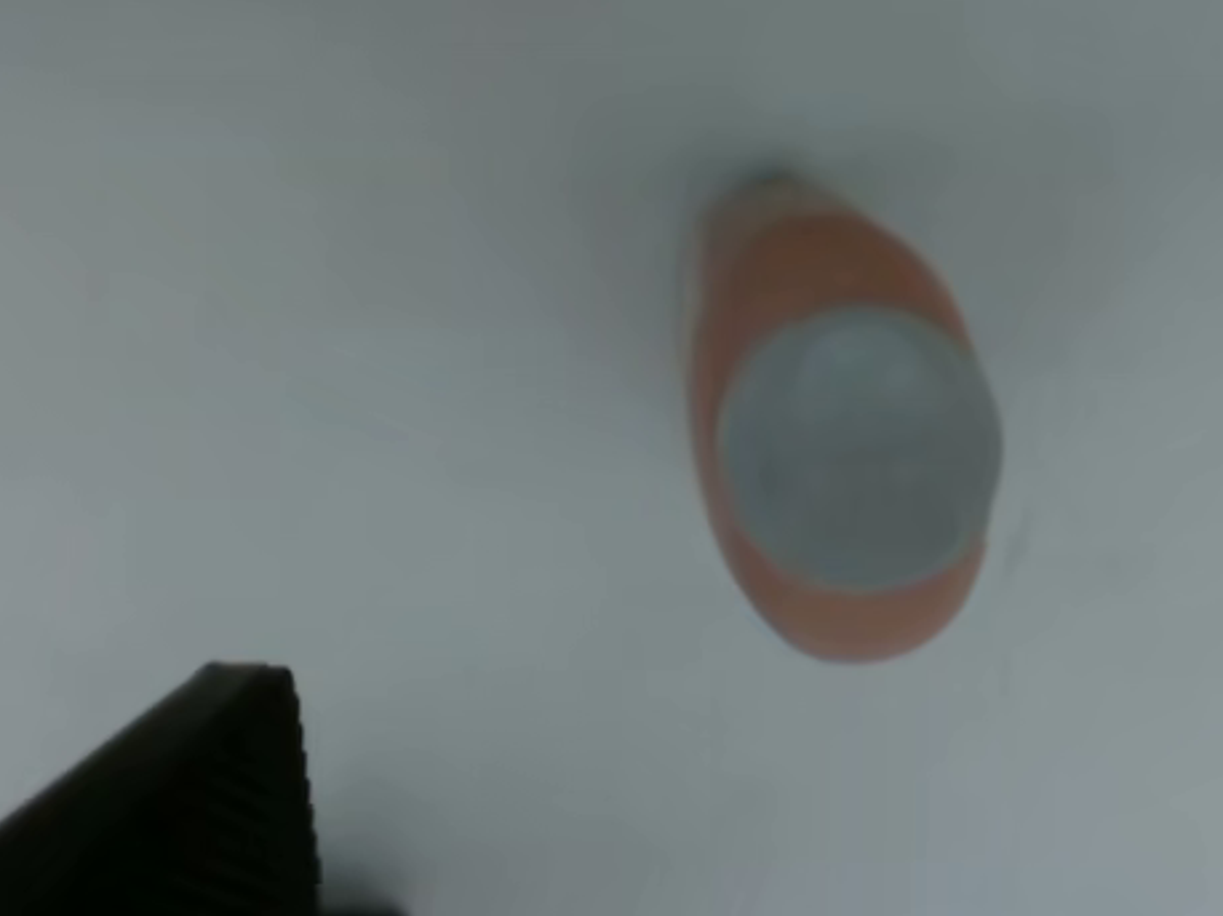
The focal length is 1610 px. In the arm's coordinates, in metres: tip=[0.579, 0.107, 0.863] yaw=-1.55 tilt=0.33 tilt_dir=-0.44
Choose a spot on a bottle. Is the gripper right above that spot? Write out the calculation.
Bottle: at (842, 407)
Where the gripper would land: (780, 557)
Offset right in the picture ≈ 0.006 m
Offset up in the picture ≈ 0.015 m
Picture right, in the arm's axes = (cos(yaw), sin(yaw)) = (cos(-1.55), sin(-1.55)) = (0.021, -1.000)
Picture up, in the arm's axes = (-sin(yaw), cos(yaw)) = (1.000, 0.021)
Move = offset right × picture right + offset up × picture up = 0.006 × (0.021, -1.000) + 0.015 × (1.000, 0.021) = (0.015, -0.006) m
Goal = tip + move = (0.579, 0.107) + (0.015, -0.006) = (0.594, 0.101) m
Distance to move = √(0.015² + (-0.006)²) = 0.016 m
Lined up (within 0.02 m)? 0.016 < 0.02, so yes
